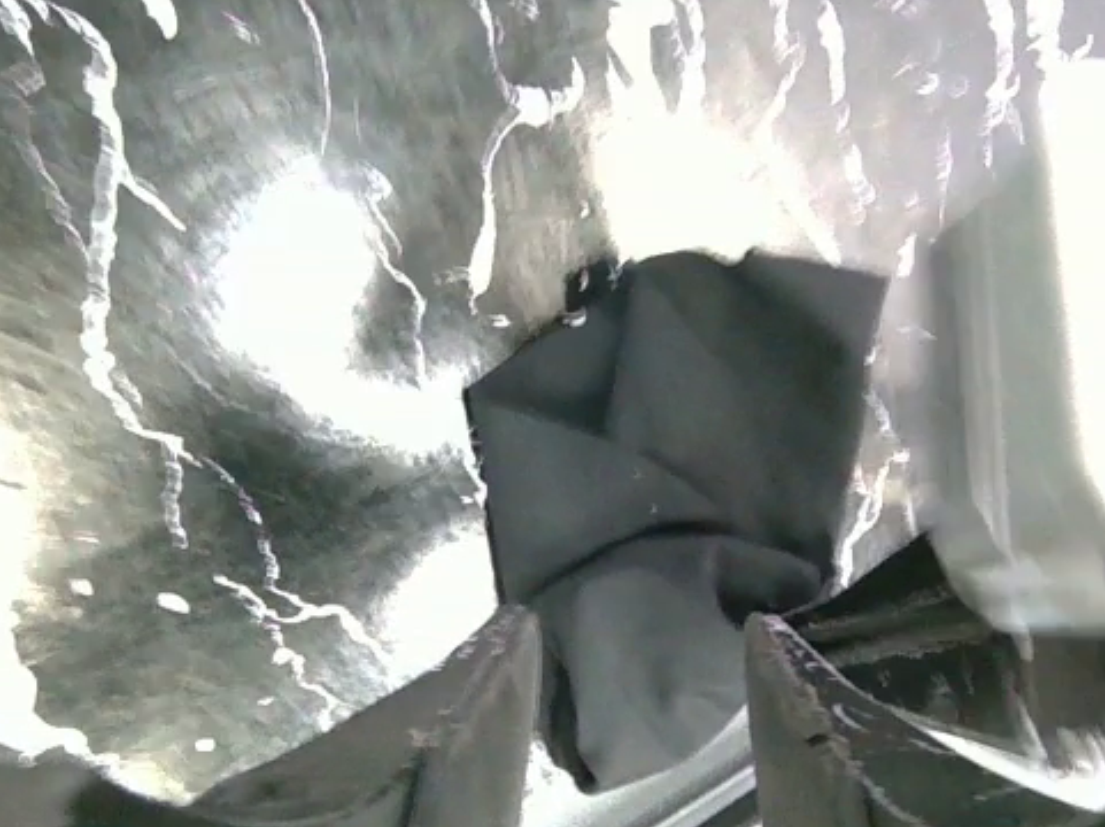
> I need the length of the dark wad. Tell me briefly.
About 0.126 meters, I think.
